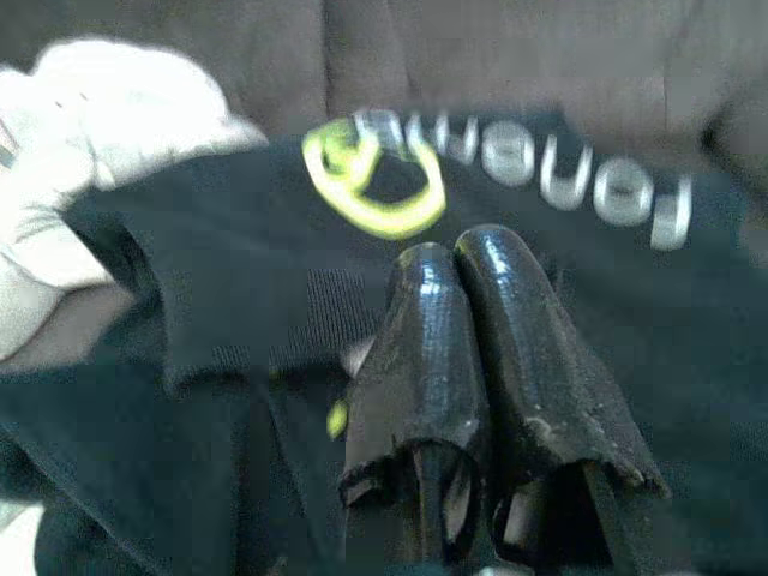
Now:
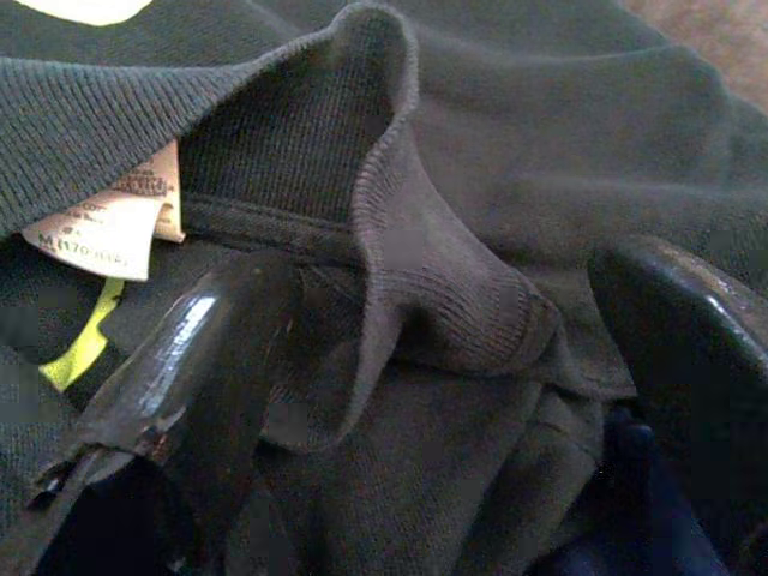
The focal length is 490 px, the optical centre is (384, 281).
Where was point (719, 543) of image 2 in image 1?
on the gripper
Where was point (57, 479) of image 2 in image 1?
on the gripper
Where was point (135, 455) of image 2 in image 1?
on the gripper
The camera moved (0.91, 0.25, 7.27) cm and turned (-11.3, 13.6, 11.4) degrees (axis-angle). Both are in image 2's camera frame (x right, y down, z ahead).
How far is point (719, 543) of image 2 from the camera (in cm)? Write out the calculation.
In image 1: it moves with the camera, so can't triangulate
Estimated depth ≈ 6.7 cm
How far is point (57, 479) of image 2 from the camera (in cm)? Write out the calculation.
In image 1: it moves with the camera, so can't triangulate
Estimated depth ≈ 5.4 cm
